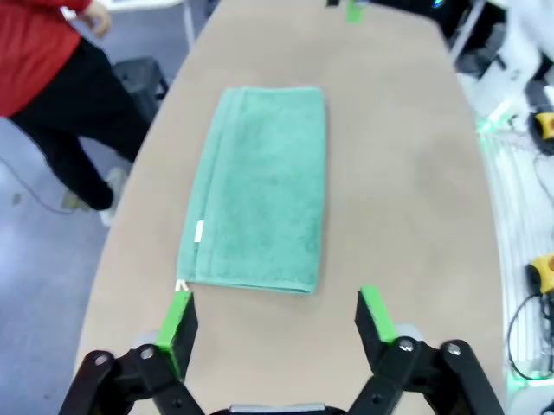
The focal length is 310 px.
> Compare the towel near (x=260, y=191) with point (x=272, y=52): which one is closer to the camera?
The towel near (x=260, y=191).
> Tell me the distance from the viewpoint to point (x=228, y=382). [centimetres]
33.1 centimetres.
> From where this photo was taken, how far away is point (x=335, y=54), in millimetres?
592 millimetres.
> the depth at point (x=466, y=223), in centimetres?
43.5 centimetres.
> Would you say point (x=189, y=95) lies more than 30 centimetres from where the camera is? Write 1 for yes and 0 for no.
1
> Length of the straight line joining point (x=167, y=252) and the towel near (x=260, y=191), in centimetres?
15.4 centimetres.
